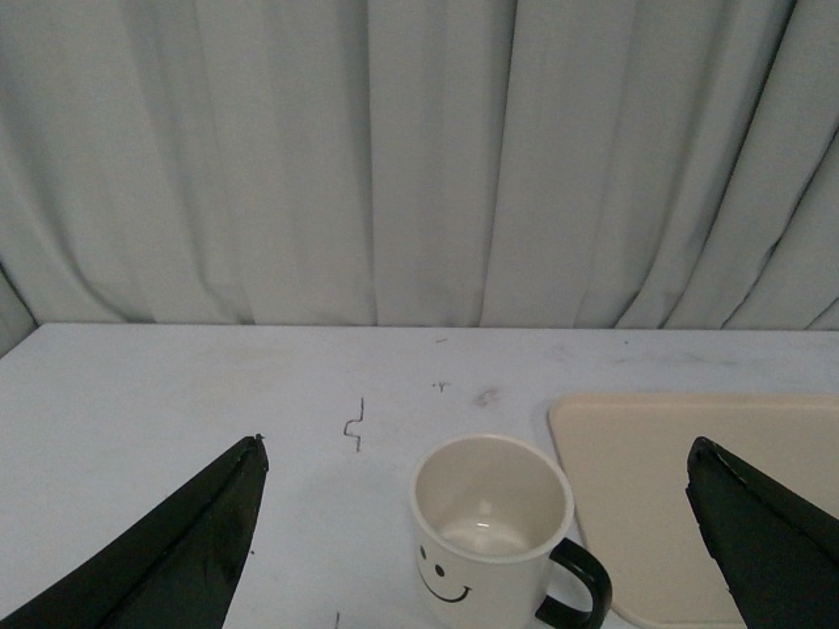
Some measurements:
You point straight at the mug at (488, 536) after moving 4.1 cm right and 25.0 cm down.
For the fingers to line up with the handle at (601, 585), the hand should shift 8.6 cm right.
Only counting the approach direction, the handle at (601, 585) is forward of the fingertip plane by 8.9 cm.
